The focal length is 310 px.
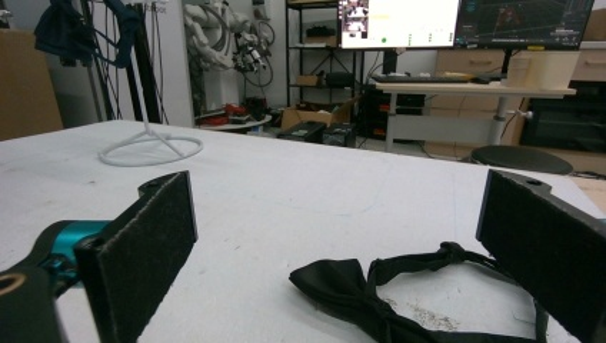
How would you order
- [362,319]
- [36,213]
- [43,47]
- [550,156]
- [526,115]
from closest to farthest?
1. [362,319]
2. [36,213]
3. [43,47]
4. [550,156]
5. [526,115]

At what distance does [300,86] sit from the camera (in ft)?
10.39

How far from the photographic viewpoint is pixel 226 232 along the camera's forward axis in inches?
9.77

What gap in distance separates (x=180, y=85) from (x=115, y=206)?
229.0 centimetres

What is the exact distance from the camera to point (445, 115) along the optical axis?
236.6 centimetres

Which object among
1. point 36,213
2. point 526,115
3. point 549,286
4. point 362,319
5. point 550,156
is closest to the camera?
point 549,286

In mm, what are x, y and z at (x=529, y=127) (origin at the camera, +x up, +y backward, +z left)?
(296, -2125, -1560)

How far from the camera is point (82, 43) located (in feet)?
1.06

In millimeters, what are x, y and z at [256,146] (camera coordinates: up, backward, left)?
(37, -475, 71)

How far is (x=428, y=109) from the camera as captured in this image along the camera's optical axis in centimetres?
242.4

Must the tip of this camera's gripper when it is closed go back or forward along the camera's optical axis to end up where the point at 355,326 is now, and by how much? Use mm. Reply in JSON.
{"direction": "forward", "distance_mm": 51}

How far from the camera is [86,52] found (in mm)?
326

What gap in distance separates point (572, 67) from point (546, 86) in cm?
11.1

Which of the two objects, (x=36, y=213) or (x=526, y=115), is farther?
(x=526, y=115)

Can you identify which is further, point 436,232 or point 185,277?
point 436,232

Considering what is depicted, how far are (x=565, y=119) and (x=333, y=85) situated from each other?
181.4 centimetres

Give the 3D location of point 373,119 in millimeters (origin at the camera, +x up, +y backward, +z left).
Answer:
(470, -2839, -644)

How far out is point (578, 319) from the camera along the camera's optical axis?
0.07 meters

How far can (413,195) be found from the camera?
0.31 meters

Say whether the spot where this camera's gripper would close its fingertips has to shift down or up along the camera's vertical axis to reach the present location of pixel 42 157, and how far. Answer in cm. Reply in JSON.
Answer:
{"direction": "up", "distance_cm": 2.4}

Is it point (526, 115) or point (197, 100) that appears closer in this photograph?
point (526, 115)

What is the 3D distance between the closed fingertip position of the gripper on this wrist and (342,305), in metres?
0.08

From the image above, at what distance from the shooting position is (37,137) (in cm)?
52.5

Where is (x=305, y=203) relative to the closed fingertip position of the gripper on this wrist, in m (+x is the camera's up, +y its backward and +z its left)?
(-0.024, -0.182, 0.007)

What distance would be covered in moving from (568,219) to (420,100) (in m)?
2.66

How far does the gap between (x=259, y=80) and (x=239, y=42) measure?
0.57 meters

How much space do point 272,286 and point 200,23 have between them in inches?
117.03
